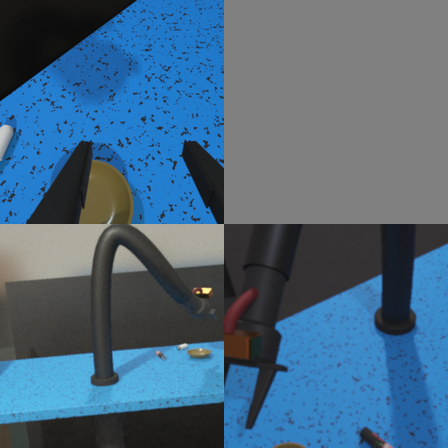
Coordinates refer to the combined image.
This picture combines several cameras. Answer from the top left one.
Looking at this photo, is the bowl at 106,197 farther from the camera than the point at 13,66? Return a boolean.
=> False
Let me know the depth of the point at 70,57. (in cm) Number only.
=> 32.5
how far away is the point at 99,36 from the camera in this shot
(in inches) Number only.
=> 13.8
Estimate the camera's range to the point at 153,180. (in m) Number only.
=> 0.216
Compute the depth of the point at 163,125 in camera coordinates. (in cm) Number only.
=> 25.1
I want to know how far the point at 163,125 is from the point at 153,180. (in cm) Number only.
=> 7.3
